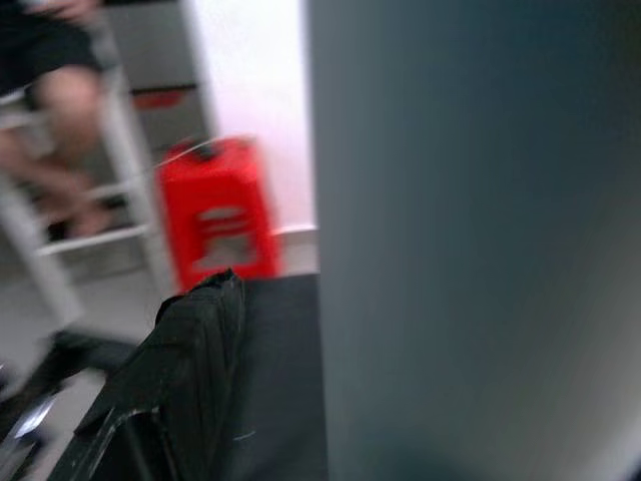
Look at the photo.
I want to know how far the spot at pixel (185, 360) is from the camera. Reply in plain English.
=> The distance between the lens and the spot at pixel (185, 360) is 6.7 centimeters.
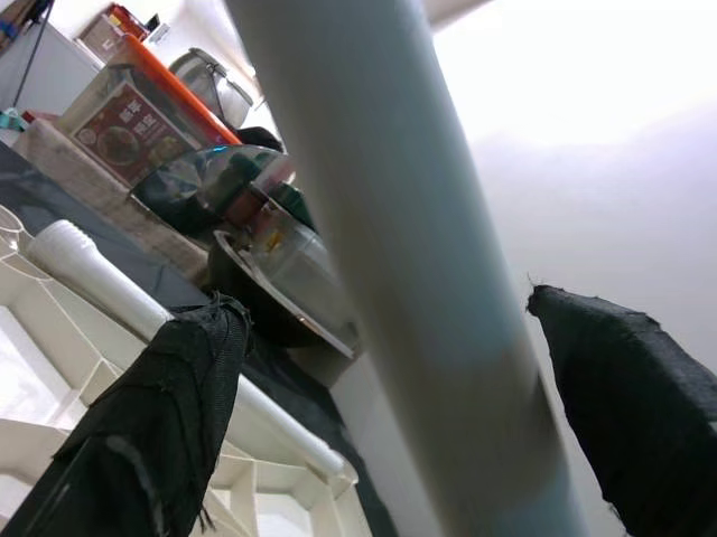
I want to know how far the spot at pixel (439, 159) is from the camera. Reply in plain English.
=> The distance between the lens and the spot at pixel (439, 159) is 8.0 centimeters.
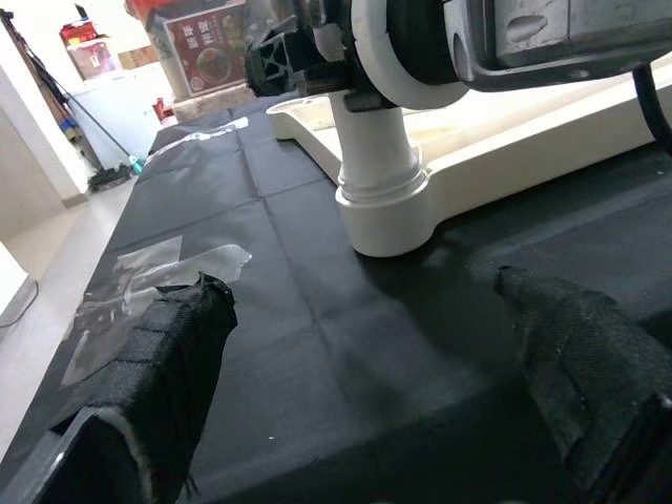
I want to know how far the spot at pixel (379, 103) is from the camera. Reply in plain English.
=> The distance between the lens and the spot at pixel (379, 103) is 19.2 centimeters.
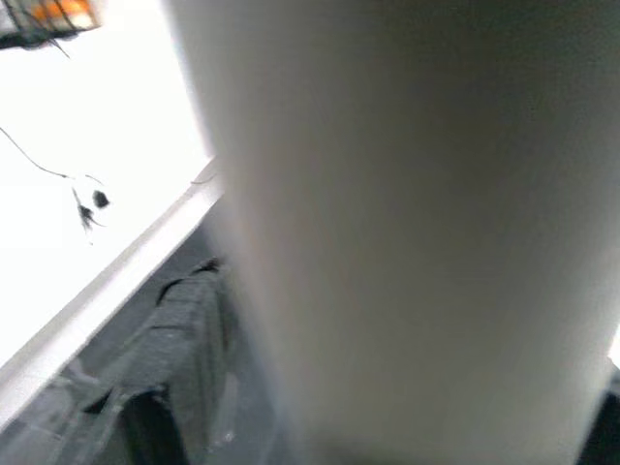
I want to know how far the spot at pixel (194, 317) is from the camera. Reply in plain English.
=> The distance between the lens and the spot at pixel (194, 317) is 6.8 centimeters.
